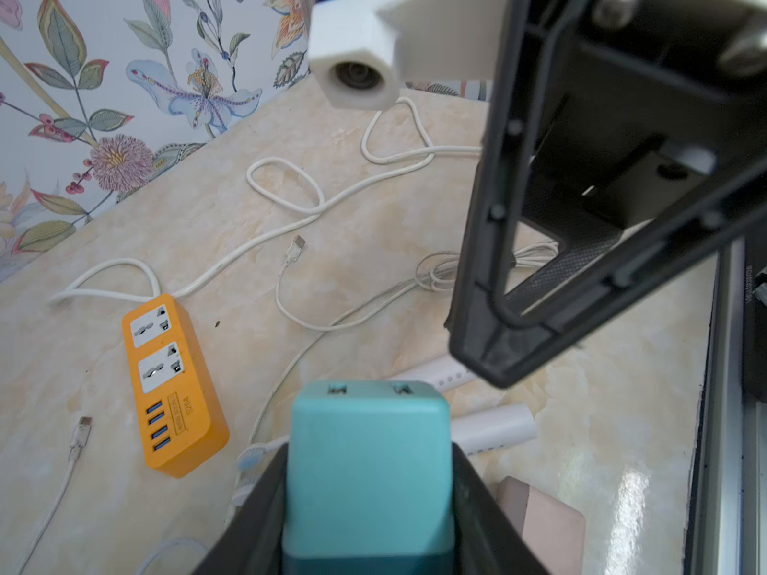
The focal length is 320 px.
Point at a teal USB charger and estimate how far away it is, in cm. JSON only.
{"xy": [368, 520], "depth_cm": 7.3}
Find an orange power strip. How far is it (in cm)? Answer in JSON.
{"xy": [180, 412], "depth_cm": 25.3}
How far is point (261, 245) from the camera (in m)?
0.399
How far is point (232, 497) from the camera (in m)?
0.237
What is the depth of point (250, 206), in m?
0.450
